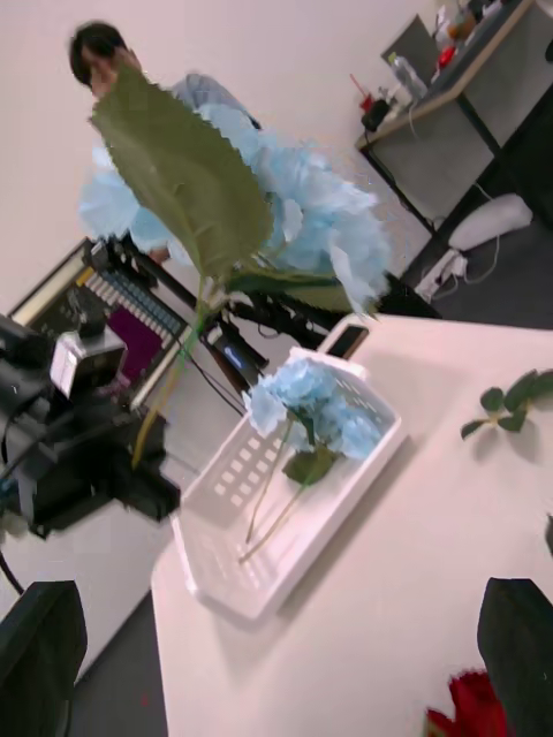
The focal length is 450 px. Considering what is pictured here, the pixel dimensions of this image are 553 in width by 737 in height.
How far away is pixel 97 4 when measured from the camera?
185.9cm

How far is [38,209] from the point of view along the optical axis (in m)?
1.961

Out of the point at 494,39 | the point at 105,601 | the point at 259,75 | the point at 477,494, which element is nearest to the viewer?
the point at 477,494

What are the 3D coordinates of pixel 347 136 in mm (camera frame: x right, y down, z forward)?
(390, -1192, 2293)

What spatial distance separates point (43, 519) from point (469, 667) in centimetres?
36.8

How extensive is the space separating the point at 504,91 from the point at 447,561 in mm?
2859

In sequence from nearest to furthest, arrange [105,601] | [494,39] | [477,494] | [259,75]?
1. [477,494]
2. [494,39]
3. [259,75]
4. [105,601]

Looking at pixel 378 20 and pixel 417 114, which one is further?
pixel 378 20

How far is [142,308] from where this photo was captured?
2.122m

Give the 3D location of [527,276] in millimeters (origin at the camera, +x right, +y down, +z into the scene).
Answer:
(1034, -377, 1814)

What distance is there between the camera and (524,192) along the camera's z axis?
6.156ft

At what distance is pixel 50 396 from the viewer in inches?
13.46

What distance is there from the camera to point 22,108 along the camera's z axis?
1857 millimetres

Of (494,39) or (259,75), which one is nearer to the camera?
(494,39)

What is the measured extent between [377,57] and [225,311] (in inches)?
73.62

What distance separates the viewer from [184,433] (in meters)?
2.377

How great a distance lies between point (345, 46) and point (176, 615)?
247.1 centimetres

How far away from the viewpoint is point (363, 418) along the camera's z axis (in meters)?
0.633

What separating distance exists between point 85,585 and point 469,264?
2.611 metres

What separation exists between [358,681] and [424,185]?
2.528 m

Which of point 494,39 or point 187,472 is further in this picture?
point 187,472

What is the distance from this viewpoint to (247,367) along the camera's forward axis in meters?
1.130

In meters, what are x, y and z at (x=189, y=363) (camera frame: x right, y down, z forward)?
(-0.409, -0.034, 2.285)
